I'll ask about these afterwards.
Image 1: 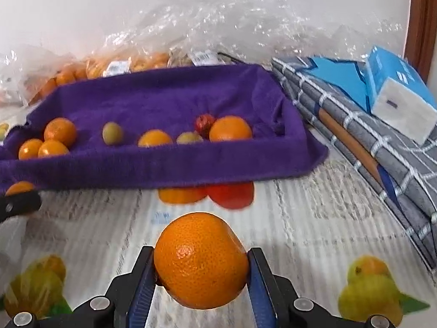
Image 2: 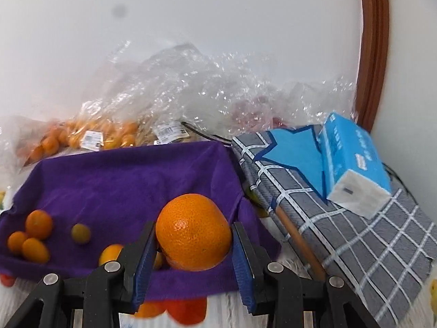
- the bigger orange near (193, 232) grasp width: 1.5 inches
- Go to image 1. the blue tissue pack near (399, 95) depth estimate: 8.8 inches
